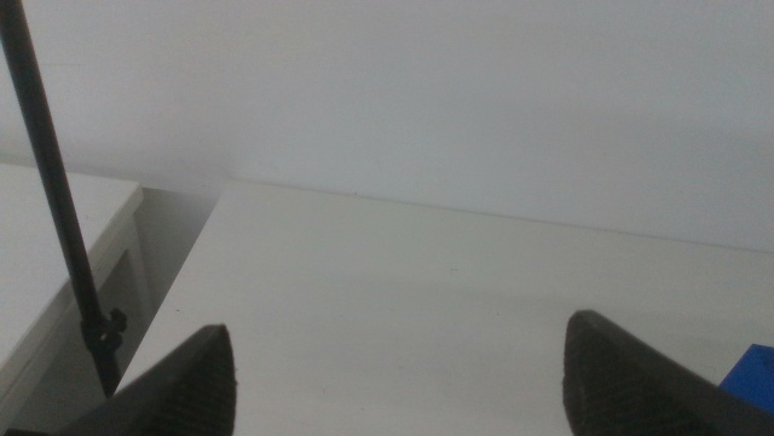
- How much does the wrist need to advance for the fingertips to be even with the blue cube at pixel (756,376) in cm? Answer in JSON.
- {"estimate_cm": 21.5}
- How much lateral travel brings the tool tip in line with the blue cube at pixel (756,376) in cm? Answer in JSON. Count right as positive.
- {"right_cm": 25.2}
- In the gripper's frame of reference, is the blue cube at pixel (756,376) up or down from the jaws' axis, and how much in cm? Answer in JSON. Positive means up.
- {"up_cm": -16.5}
